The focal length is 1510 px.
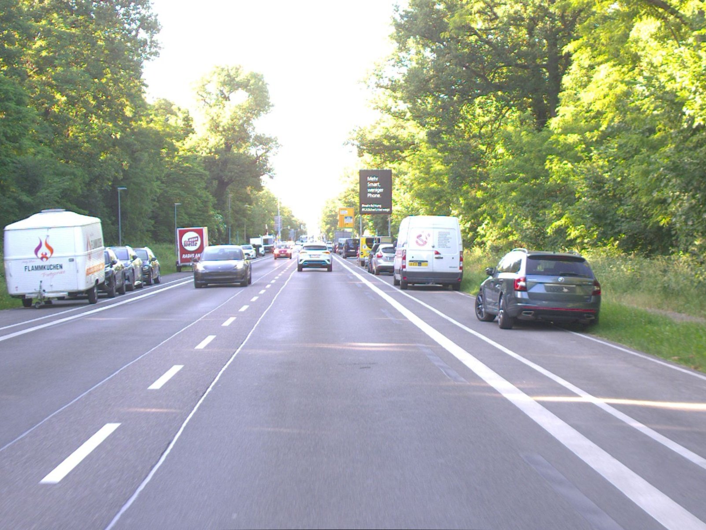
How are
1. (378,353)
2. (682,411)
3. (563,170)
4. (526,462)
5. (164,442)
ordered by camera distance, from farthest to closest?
(563,170)
(378,353)
(682,411)
(164,442)
(526,462)

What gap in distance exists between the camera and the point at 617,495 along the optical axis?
364 inches

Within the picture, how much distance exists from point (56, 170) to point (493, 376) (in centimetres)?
5528

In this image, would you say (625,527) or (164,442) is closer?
(625,527)

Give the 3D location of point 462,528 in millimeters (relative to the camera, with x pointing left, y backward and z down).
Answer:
(-586, -8098, 1400)

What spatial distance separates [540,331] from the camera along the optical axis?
26134 mm

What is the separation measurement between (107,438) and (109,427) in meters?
0.68

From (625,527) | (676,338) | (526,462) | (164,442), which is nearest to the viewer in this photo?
(625,527)

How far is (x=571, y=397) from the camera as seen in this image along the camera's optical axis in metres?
14.9

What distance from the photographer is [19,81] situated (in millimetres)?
72011

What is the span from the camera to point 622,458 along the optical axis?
1081 centimetres

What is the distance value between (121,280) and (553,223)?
2871 centimetres

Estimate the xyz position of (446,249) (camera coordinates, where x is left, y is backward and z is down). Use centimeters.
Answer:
(-303, -4918, -50)

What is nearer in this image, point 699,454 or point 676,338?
point 699,454

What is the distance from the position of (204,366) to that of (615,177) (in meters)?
34.2

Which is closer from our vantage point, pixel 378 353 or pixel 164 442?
pixel 164 442

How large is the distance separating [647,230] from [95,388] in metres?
35.4

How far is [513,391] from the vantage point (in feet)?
50.7

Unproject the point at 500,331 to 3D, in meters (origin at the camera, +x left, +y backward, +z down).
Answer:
(-2.52, -25.85, 1.13)

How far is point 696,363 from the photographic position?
20.0 meters

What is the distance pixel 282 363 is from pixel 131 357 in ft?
7.62

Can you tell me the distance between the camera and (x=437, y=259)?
161 ft

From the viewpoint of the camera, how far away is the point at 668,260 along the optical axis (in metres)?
44.2
